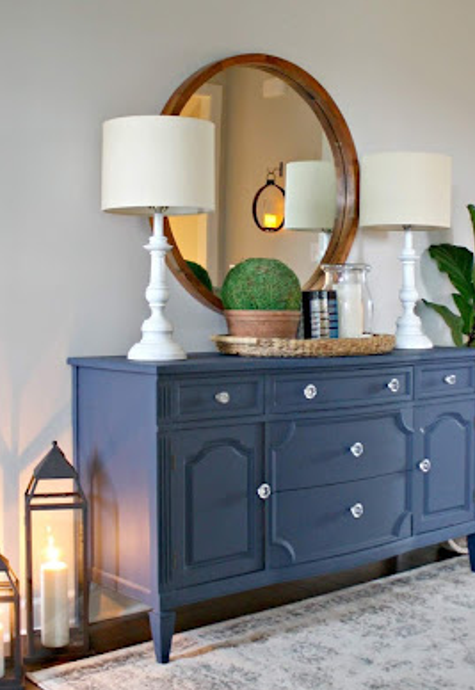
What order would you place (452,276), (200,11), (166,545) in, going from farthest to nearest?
1. (452,276)
2. (200,11)
3. (166,545)

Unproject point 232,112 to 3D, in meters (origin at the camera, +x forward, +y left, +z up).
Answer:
(3.41, 0.02, 0.81)

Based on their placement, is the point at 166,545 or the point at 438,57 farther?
the point at 438,57

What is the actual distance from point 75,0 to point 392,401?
5.46ft

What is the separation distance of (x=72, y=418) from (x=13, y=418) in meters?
0.19

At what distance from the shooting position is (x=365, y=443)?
324cm

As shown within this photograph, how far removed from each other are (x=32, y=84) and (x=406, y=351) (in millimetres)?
1591

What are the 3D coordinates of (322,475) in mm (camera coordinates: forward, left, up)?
(3103, -270, -412)

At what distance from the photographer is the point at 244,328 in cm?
322

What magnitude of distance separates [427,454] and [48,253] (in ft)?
4.89

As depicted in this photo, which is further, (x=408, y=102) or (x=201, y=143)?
(x=408, y=102)

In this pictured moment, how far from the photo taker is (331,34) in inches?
149

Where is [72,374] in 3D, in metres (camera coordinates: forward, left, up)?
(3.09, 0.51, -0.09)

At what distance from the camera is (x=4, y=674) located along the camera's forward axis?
262 centimetres

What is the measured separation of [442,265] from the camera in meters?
4.12

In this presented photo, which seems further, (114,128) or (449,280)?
(449,280)

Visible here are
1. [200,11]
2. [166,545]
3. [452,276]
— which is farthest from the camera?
[452,276]

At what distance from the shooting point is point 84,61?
3097 millimetres

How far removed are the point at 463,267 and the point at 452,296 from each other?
0.44 feet

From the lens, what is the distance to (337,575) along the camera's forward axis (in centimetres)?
368

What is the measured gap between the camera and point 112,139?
290cm

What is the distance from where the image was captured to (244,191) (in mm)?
3425

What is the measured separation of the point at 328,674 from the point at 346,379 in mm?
931
